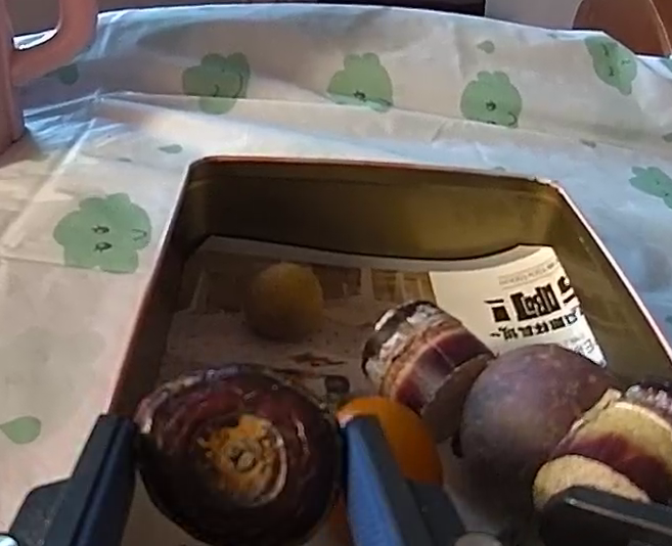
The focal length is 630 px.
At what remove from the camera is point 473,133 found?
1.282 ft

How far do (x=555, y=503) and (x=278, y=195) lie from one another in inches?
6.72

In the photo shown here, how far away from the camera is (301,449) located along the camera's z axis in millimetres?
112

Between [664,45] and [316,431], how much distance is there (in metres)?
1.456

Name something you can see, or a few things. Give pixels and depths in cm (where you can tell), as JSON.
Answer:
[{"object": "round purple fruit", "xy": [529, 409], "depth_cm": 14.4}, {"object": "small tan fruit", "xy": [283, 299], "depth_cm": 20.9}, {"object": "paper-lined metal tin", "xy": [355, 174], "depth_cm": 24.2}, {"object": "dark brown water chestnut", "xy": [238, 460]}]

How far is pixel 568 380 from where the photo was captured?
0.145 m

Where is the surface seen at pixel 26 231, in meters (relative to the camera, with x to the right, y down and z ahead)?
(-0.139, -0.019, 0.258)

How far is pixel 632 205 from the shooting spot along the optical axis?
1.136 ft

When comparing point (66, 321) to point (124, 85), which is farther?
point (124, 85)

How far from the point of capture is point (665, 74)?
17.56 inches

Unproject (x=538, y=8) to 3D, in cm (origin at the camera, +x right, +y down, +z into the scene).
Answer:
(85.3, -105.5, 229.2)

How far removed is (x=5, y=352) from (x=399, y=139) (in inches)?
10.11

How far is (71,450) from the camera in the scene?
0.547ft

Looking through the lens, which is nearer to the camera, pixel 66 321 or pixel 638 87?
pixel 66 321

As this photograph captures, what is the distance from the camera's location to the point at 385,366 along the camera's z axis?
179 mm

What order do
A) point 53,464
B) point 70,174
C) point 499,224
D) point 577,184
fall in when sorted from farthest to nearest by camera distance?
point 577,184
point 70,174
point 499,224
point 53,464

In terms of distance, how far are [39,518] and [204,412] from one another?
0.038 m

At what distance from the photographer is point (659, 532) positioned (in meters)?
0.089
